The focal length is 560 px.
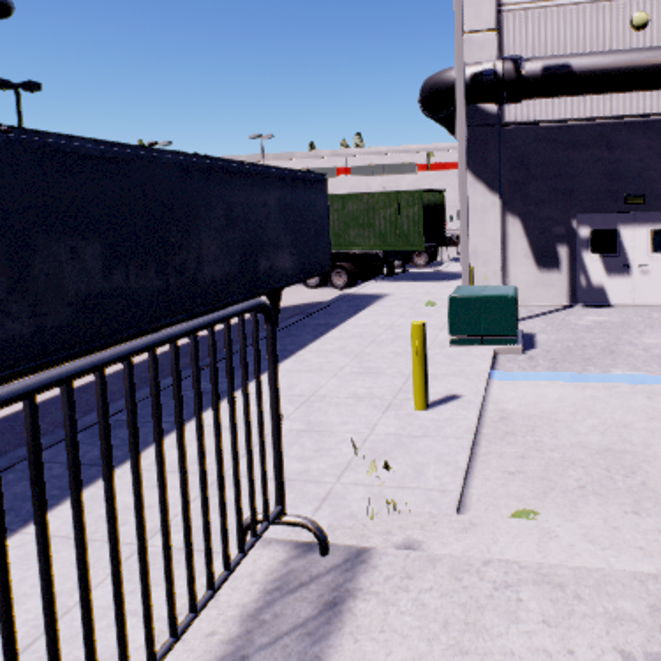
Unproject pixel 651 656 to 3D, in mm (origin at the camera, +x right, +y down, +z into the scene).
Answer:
(935, 933, 1648)

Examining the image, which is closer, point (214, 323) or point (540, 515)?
point (214, 323)

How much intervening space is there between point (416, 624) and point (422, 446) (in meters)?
4.76

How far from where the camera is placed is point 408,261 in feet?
95.7

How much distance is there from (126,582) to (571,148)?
14.0m

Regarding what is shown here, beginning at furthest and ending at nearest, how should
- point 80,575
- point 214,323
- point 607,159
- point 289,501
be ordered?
point 607,159 → point 289,501 → point 214,323 → point 80,575

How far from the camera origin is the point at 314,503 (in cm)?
561

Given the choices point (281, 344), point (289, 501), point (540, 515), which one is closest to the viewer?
point (540, 515)

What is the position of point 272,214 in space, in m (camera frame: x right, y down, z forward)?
(-1.26, -2.70, 12.88)

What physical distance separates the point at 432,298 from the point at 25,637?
13.6 m

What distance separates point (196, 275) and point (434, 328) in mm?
5293

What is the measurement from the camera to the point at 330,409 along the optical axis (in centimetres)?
803

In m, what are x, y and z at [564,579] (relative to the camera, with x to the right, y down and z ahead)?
(0.83, 0.86, 2.01)

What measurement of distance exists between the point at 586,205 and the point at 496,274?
3.08 m

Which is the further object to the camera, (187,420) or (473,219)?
(473,219)

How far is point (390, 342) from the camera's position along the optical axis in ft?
37.9

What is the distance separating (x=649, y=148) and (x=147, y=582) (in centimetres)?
1566

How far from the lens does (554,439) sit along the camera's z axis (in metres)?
6.65

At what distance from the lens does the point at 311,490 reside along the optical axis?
19.2 feet

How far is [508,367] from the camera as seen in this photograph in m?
9.78

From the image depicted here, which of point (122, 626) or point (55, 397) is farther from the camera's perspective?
point (55, 397)

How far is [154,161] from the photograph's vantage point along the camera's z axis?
898 centimetres

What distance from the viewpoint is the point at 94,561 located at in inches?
201
